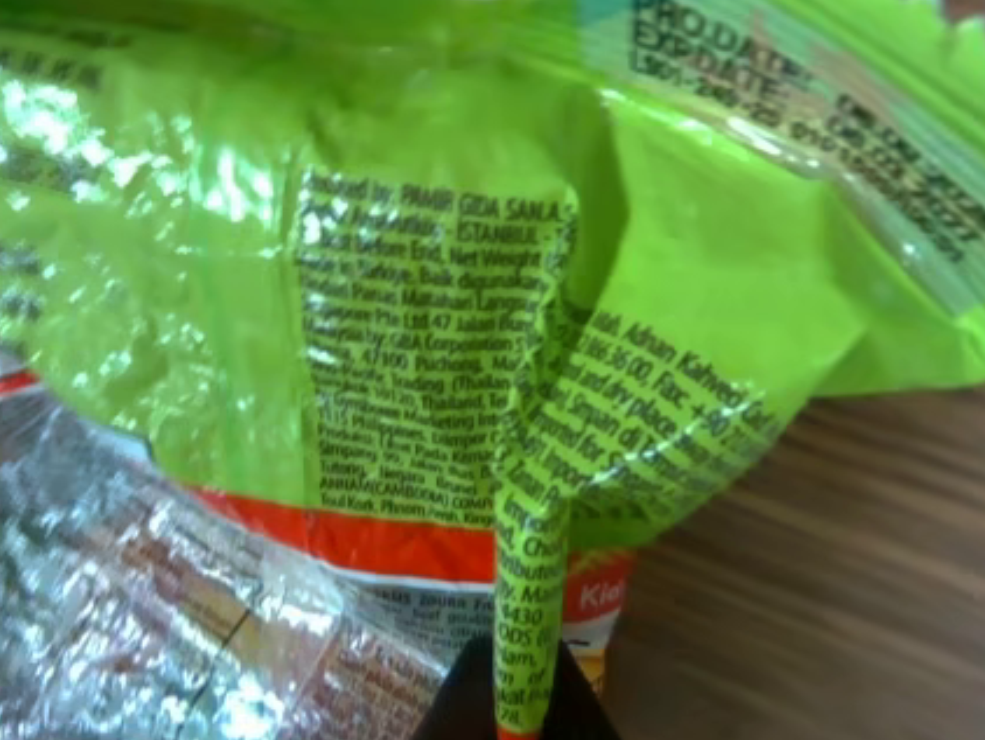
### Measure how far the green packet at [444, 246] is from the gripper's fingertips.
5.4 cm

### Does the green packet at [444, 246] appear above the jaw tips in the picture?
yes

